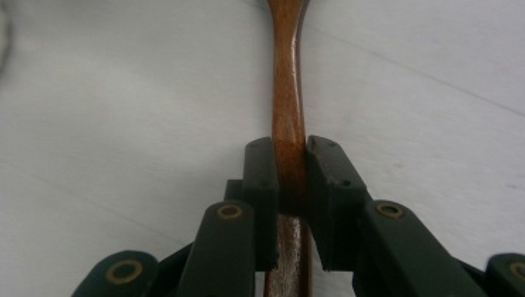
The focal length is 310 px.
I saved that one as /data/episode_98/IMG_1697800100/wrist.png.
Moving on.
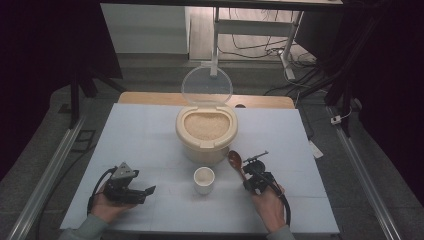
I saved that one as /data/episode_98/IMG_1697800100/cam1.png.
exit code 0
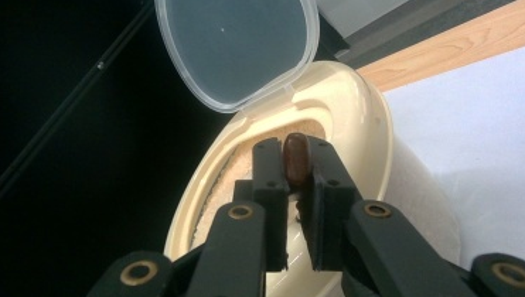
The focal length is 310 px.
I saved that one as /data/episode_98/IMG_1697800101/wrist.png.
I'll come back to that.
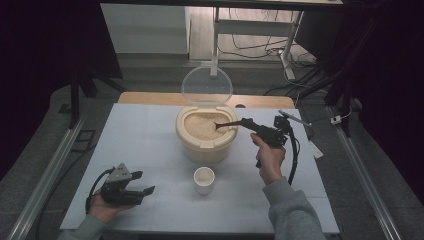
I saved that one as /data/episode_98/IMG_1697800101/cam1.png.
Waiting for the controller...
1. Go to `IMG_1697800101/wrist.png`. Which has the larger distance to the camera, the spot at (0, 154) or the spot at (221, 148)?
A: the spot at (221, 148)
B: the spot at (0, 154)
B
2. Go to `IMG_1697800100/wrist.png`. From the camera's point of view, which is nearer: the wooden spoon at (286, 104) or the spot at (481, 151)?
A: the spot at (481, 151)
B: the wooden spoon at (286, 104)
B
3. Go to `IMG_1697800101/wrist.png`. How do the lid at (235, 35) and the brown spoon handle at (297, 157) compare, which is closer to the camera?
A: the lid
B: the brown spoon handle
B
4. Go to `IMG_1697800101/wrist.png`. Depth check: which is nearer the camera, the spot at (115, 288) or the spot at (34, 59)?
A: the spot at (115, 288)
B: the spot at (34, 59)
A
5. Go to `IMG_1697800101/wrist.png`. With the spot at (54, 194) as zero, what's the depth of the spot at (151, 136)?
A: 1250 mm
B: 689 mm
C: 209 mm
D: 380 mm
C
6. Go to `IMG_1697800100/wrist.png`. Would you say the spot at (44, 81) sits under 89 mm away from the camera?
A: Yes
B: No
B
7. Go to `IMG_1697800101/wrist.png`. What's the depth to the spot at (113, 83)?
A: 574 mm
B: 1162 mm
B
